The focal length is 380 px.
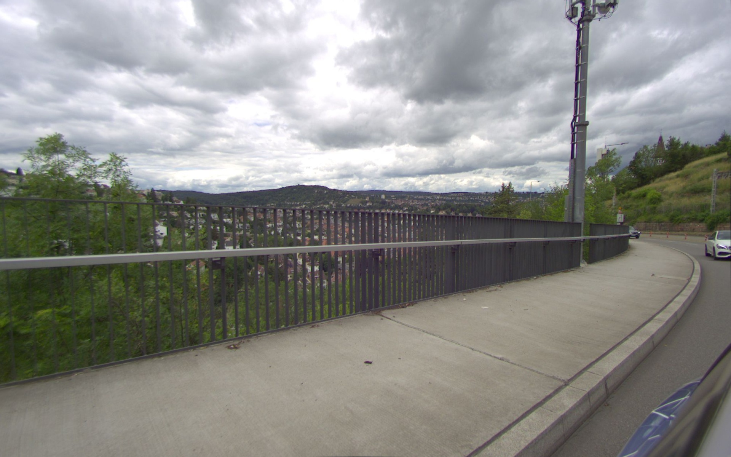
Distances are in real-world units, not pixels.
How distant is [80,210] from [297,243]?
195 inches

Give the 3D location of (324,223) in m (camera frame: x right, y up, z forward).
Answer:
(-0.42, 0.01, 4.46)

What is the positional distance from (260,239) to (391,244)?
1.88m

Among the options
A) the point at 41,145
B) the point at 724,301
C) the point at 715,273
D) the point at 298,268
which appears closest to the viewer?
the point at 298,268

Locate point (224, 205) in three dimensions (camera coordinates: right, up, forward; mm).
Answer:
(-1345, 178, 3728)

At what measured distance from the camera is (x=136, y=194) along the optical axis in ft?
22.9

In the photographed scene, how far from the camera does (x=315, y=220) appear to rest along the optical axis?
4366 mm

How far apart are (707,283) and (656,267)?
5.66ft

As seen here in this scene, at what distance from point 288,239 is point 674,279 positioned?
1006 centimetres

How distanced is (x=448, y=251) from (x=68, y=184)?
255 inches

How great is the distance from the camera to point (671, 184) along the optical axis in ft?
250

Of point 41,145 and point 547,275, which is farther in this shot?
point 547,275

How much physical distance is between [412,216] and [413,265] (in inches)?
27.5

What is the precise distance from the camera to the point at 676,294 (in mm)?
7250

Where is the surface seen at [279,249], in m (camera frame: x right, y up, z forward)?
(-0.84, -0.26, 3.94)

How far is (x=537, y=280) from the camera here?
801 centimetres

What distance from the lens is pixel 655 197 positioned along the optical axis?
6941cm

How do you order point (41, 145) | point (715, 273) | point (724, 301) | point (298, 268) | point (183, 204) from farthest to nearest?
1. point (715, 273)
2. point (724, 301)
3. point (41, 145)
4. point (298, 268)
5. point (183, 204)

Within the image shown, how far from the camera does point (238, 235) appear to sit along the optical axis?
372 centimetres

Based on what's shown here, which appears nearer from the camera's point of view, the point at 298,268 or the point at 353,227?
the point at 298,268

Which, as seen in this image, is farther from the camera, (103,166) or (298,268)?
(103,166)

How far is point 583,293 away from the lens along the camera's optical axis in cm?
697

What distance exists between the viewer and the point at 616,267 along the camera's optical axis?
11.3 meters
